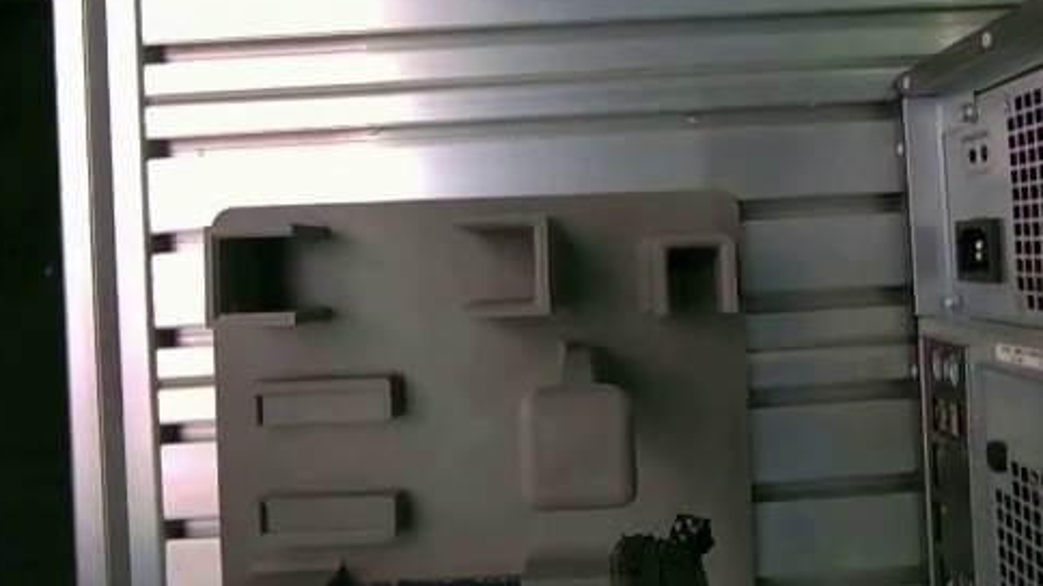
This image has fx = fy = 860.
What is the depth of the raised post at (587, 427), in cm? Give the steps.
Physical size ≈ 2.8 cm
Edge pixels: (520, 427), (632, 427)
Apparent size = 632 - 520 = 112 px
Depth = focal length × physical size / apparent size = 860 × 2.8 / 112 = 21.5 cm
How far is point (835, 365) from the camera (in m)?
0.362
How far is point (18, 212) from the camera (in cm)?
114.7
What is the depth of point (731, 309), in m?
0.316
